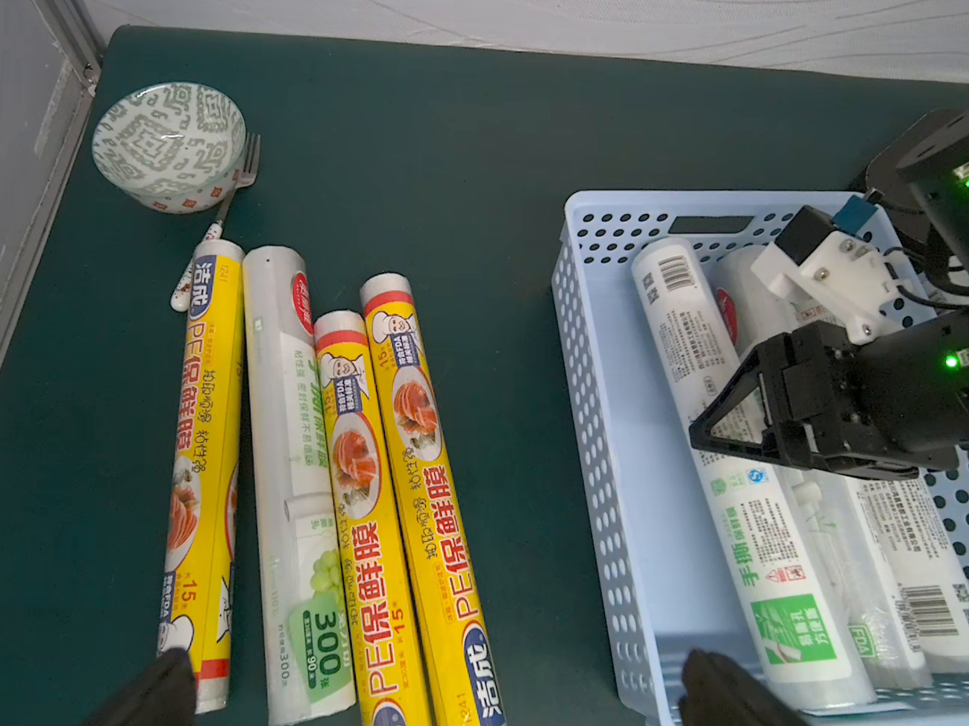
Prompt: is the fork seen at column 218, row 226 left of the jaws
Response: Yes

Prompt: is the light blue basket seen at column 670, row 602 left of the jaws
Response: No

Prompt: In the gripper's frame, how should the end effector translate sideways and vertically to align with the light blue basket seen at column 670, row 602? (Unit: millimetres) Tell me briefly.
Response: Shift 151 mm right and 181 mm down.

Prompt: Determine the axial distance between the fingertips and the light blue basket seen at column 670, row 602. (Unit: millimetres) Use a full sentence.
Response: The forward distance from the fingertips along the tool axis to the light blue basket seen at column 670, row 602 is 181 mm.

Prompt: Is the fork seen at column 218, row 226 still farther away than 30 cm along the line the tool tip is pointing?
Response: Yes

